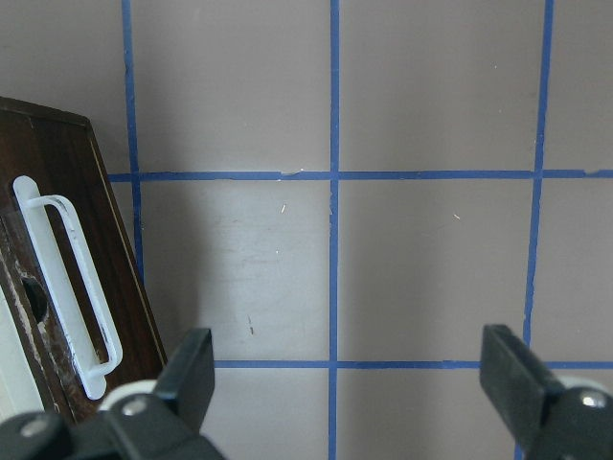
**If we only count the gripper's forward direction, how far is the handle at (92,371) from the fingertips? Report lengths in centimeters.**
Along the tool axis, the handle at (92,371) sits beyond the tool tip by 20.5 centimeters.

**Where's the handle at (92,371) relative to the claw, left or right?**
To reach the handle at (92,371), the hand has to go left.

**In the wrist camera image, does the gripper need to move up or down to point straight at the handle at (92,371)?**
For the jaws to point directly at the handle at (92,371), the camera frame direction is down.

